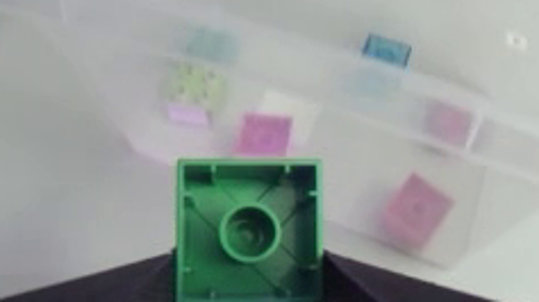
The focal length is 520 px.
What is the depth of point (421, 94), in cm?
13.5
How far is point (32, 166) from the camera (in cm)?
33.7
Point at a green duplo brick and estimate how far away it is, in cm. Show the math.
Pixel: (249, 200)
Opposite edges: (178, 232), (319, 232)
Apparent span = 319 - 178 = 141 px
Physical span ≈ 3.1 cm
Depth = focal length · physical span / apparent span = 520 · 3.1 / 141 = 11.4 cm
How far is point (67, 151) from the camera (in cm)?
34.3
